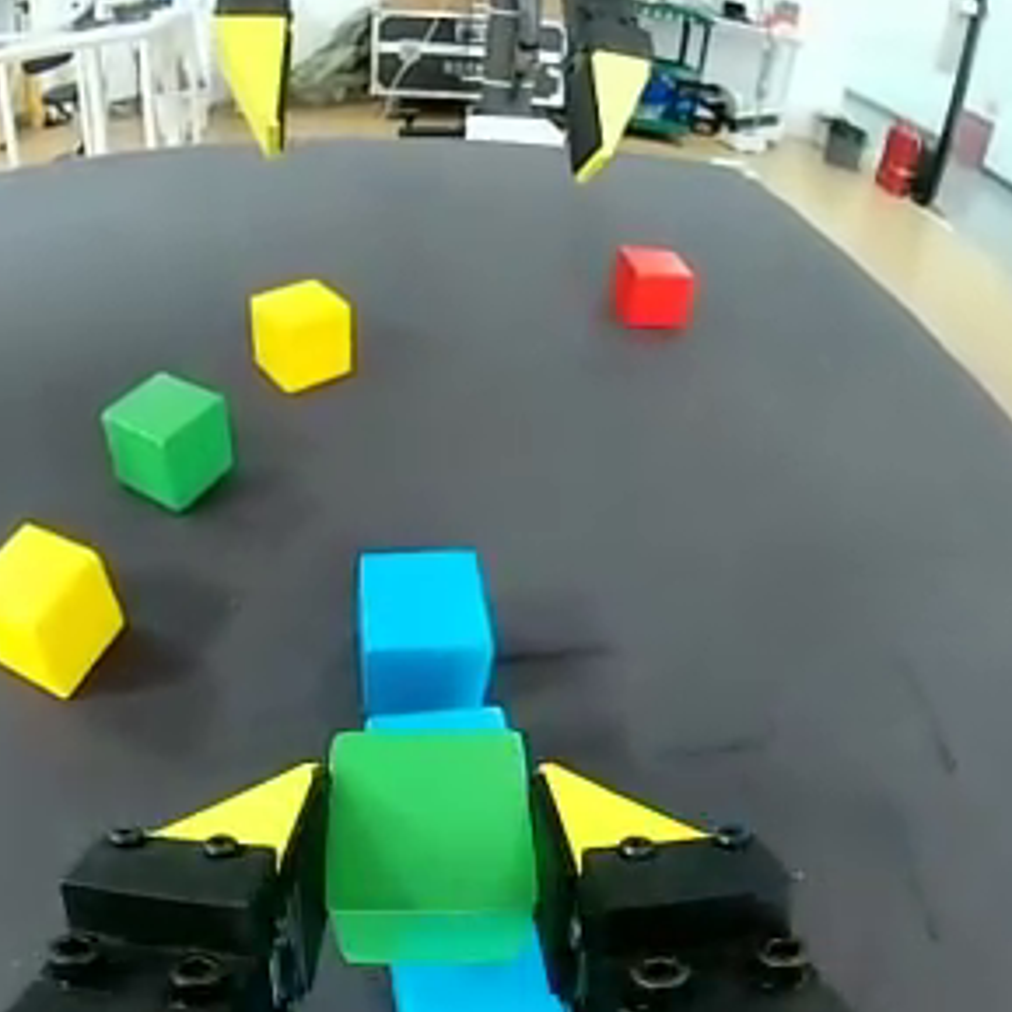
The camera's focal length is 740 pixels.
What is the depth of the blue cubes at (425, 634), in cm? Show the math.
Real size ≈ 3.1 cm
Edge pixels: (357, 640), (490, 630)
Size in the image = √((490 - 357)² + (640 - 630)²) = 133 px
Distance = focal length · real size / size in the image = 740 · 3.1 / 133 = 17.2 cm
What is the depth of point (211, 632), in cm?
19.9
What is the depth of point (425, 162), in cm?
50.4
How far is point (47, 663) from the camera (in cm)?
16.6
